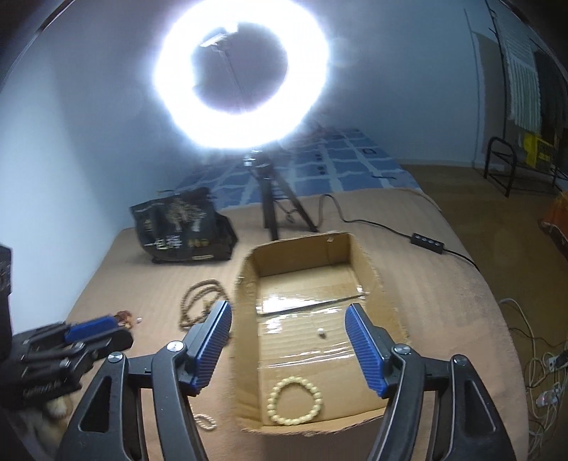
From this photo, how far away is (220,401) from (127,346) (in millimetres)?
156

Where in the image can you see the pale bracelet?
(295, 401)

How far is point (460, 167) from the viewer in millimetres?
1382

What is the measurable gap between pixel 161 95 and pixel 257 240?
0.358 meters

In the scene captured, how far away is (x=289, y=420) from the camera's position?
0.601 ft

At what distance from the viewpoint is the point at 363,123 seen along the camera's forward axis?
1358 mm

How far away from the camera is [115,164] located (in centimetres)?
58.8

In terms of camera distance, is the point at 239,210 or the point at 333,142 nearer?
the point at 239,210

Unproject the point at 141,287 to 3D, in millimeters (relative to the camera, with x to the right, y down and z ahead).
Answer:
(-330, 93, 413)

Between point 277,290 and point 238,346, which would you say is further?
point 277,290

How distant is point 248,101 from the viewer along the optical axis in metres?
0.272

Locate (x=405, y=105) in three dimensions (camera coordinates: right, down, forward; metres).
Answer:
(0.899, -1.063, 1.196)

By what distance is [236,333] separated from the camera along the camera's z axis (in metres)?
0.234

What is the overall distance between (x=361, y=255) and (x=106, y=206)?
2.630 feet

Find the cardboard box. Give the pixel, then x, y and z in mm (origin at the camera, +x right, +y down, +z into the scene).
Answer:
(373, 280), at (113, 44, 265)

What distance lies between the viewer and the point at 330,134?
1194 millimetres

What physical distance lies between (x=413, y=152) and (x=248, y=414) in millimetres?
1905

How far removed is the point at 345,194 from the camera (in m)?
0.554

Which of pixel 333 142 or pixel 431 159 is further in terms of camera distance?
pixel 431 159
